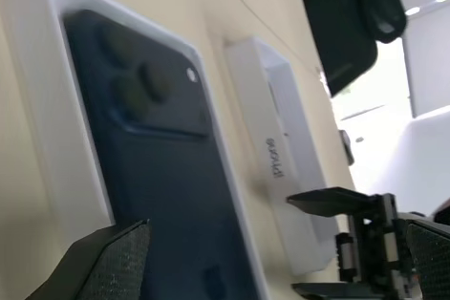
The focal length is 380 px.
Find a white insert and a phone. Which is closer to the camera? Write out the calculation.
White insert: pixel (264, 76), depth ≈ 29.8 cm
Phone: pixel (212, 278), depth ≈ 15.5 cm
Comparison: 15.5 < 29.8
Closer to the camera: phone
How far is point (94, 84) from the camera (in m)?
0.122
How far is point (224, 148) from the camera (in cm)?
20.0
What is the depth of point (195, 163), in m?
0.169
